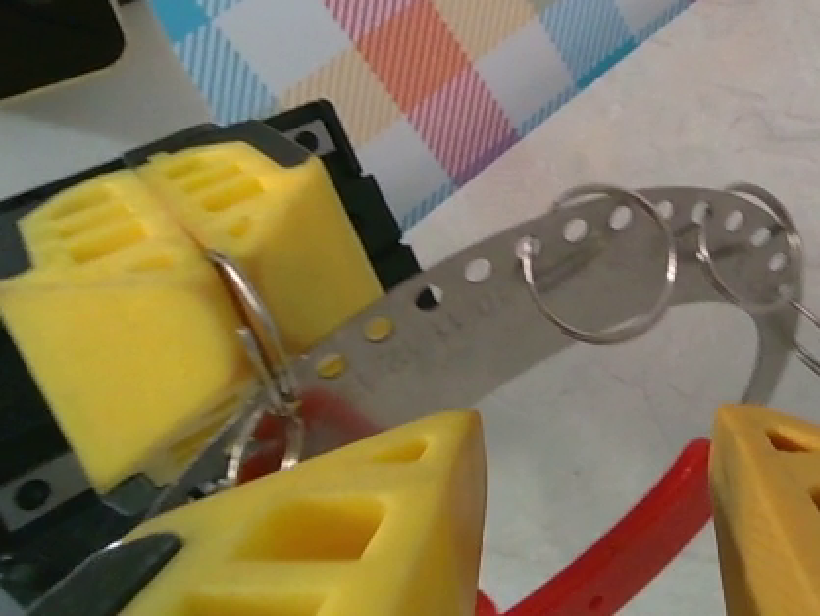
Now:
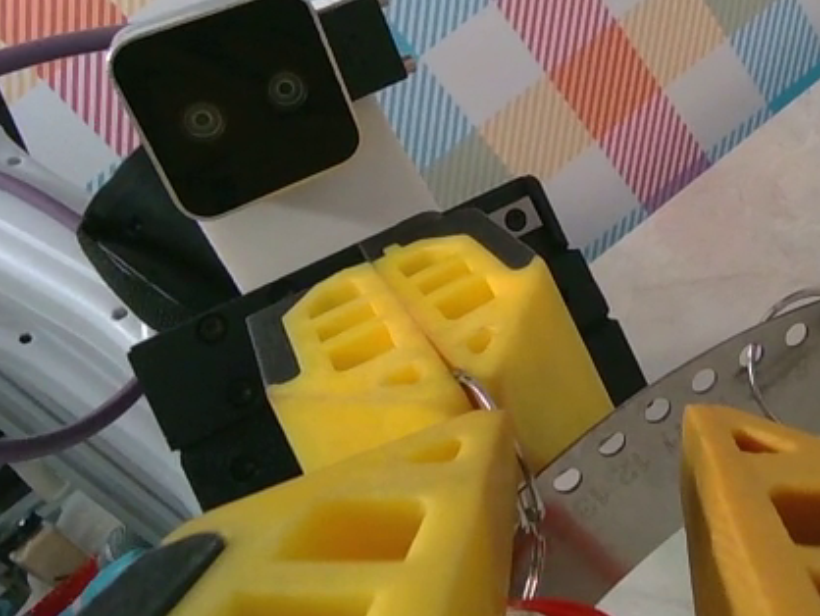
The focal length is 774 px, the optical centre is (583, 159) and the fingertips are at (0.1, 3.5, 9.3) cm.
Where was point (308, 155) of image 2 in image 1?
[61, 58]
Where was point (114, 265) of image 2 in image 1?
out of view
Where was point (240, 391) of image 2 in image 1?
out of view
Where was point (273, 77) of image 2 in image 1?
out of view
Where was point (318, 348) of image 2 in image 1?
[58, 245]
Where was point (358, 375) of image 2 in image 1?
[101, 265]
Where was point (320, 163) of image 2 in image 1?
[75, 67]
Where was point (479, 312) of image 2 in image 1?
[244, 205]
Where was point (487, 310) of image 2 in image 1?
[253, 203]
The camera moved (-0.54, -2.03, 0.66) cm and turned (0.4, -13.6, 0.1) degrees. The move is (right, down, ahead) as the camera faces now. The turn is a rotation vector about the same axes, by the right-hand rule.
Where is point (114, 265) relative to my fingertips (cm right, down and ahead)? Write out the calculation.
Same point in image 1: out of view, so can't triangulate
Depth by eye ≈ 22.6 cm
Right of the camera = (x - centre x) · depth / focal length = (114 - 583) · 22.6 / 774 = -13.7 cm
Down from the camera = (y - centre y) · depth / focal length = (265 - 159) · 22.6 / 774 = 3.1 cm
Offset = (right, down, depth) - fingertips = (-13.7, 3.1, 22.6) - (0.1, 3.5, 9.3) = (-13.8, -0.4, 13.3) cm
Between the fingers? no
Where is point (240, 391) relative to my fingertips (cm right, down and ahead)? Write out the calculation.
Same point in image 1: out of view, so can't triangulate
Depth by eye ≈ 16.2 cm
Right of the camera = (x - centre x) · depth / focal length = (240 - 583) · 16.2 / 774 = -7.2 cm
Down from the camera = (y - centre y) · depth / focal length = (391 - 159) · 16.2 / 774 = 4.9 cm
Offset = (right, down, depth) - fingertips = (-7.2, 4.9, 16.2) - (0.1, 3.5, 9.3) = (-7.3, 1.4, 6.9) cm
Between the fingers? no
